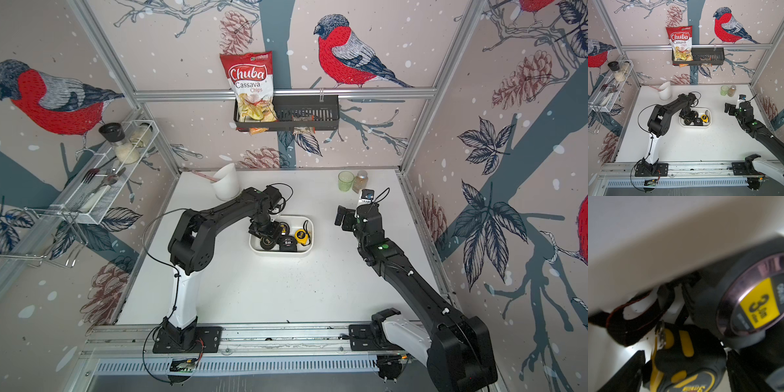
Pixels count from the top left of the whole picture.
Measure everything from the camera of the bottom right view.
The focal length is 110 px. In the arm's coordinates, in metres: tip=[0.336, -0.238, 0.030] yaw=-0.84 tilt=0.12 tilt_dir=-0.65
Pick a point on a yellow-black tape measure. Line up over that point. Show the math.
Yellow-black tape measure: pixel (689, 372)
Where the gripper would land: (686, 354)
Error right in the image ≈ -0.001 m
Error up in the image ≈ 0.010 m (as if seen from straight overhead; perspective puts the point's pixel below the landing spot)
Image right, in the arm's axes = (cos(yaw), sin(yaw)) = (cos(-0.84), sin(-0.84)) = (0.667, -0.745)
Image up, in the arm's axes = (-sin(yaw), cos(yaw)) = (0.745, 0.667)
Move = error right * image right + error up * image up = -0.001 * (0.667, -0.745) + 0.010 * (0.745, 0.667) = (0.007, 0.007) m
New position = tip + move = (0.336, -0.238) + (0.007, 0.007) = (0.343, -0.231) m
Length of the move = sqrt(0.007^2 + 0.007^2) = 0.010 m
Lined up already (within 0.02 m)? 0.010 < 0.02, so yes
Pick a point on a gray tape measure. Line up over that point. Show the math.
Gray tape measure: pixel (758, 304)
Where the gripper would land: (686, 354)
Error right in the image ≈ 0.031 m
Error up in the image ≈ 0.060 m
Image right, in the arm's axes = (cos(yaw), sin(yaw)) = (cos(-0.84), sin(-0.84)) = (0.667, -0.745)
Image up, in the arm's axes = (-sin(yaw), cos(yaw)) = (0.745, 0.667)
Move = error right * image right + error up * image up = 0.031 * (0.667, -0.745) + 0.060 * (0.745, 0.667) = (0.065, 0.017) m
New position = tip + move = (0.336, -0.238) + (0.065, 0.017) = (0.401, -0.221) m
Length of the move = sqrt(0.065^2 + 0.017^2) = 0.067 m
Lined up already (within 0.02 m)? 0.067 >= 0.02, so no
